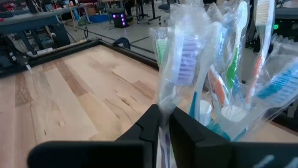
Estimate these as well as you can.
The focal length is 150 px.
What forward distance along the gripper's pointing direction separates the fingertips from the wrapped purple-bristled toothbrush seen at x=186, y=52?

0.9 in

how much to move the arm left or right and up or down so it lines up with the wrapped purple-bristled toothbrush seen at x=186, y=52

right 0.7 in; up 1.5 in

